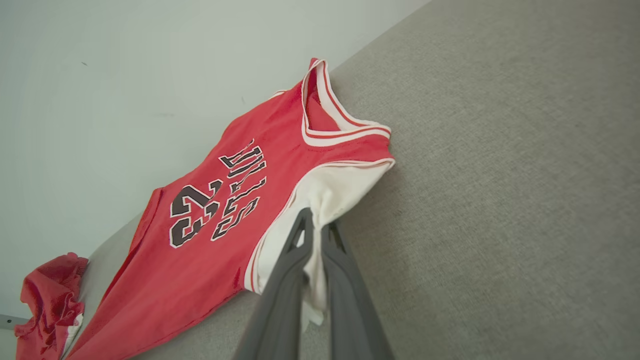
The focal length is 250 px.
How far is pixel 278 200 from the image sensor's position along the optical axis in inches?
9.04

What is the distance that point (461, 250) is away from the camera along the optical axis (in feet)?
0.49

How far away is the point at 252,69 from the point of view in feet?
1.72

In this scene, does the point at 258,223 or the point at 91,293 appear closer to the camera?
the point at 258,223

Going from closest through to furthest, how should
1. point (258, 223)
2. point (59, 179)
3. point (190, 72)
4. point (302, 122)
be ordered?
1. point (258, 223)
2. point (302, 122)
3. point (190, 72)
4. point (59, 179)

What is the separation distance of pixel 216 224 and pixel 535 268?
0.27 meters

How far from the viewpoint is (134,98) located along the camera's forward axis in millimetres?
513

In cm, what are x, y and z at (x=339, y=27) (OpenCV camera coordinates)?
(4.5, -31.1, 50.1)

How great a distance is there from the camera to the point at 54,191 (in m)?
0.62

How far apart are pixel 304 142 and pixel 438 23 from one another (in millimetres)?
233

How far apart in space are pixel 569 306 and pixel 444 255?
6.1 centimetres

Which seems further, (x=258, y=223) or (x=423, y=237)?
(x=258, y=223)

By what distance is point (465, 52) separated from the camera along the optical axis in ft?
0.80

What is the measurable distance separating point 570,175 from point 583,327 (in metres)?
0.08

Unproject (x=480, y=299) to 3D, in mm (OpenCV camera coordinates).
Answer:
(90, 67, 134)

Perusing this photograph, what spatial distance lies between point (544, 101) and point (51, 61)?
739 millimetres

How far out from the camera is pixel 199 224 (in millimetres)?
291

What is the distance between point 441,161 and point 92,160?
0.76m

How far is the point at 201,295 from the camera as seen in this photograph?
8.41 inches

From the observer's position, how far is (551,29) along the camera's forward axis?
20.7 centimetres

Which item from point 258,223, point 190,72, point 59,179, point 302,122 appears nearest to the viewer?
point 258,223

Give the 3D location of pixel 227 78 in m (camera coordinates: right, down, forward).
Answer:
(-0.192, -0.215, 0.524)

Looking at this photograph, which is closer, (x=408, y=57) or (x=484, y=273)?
(x=484, y=273)
